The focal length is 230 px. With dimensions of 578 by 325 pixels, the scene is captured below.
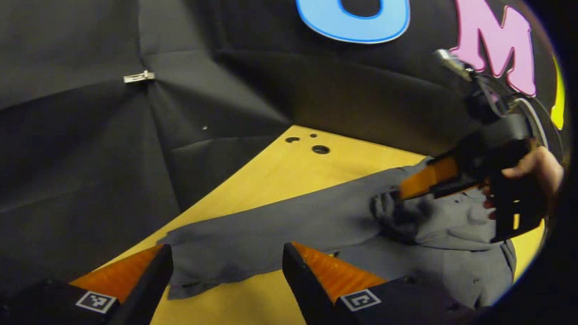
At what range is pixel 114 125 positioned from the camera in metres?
0.502

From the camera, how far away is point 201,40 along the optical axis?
596 mm

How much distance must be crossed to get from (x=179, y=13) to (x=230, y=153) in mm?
588

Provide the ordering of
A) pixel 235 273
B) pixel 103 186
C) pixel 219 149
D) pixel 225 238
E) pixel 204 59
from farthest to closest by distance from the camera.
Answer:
pixel 219 149
pixel 204 59
pixel 103 186
pixel 225 238
pixel 235 273

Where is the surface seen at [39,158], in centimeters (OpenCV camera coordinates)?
(-60.8, 0.7, 31.4)

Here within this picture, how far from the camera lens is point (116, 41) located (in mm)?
419

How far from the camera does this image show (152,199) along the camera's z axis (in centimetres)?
66.9

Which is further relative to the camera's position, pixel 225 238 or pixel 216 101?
pixel 216 101

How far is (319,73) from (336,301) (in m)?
0.631

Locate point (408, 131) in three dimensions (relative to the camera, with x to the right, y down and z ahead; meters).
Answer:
(0.374, -0.096, 0.629)

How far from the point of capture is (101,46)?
383 mm

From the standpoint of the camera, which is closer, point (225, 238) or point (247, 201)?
point (225, 238)

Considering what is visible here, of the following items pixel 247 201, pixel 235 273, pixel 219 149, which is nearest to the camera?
pixel 235 273

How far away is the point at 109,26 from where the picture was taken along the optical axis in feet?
1.225

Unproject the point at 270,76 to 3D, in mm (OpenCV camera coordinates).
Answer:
(-48, -305, 667)

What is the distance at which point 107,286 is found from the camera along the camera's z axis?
70 mm

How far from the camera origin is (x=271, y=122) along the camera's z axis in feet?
2.576

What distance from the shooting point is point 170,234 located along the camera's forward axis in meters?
0.315

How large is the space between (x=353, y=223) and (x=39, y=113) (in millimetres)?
757

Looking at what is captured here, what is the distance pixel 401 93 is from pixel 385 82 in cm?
5.9

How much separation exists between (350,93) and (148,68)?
61.6cm

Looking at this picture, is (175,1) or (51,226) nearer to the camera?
(51,226)

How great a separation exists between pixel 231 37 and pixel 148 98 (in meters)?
0.345
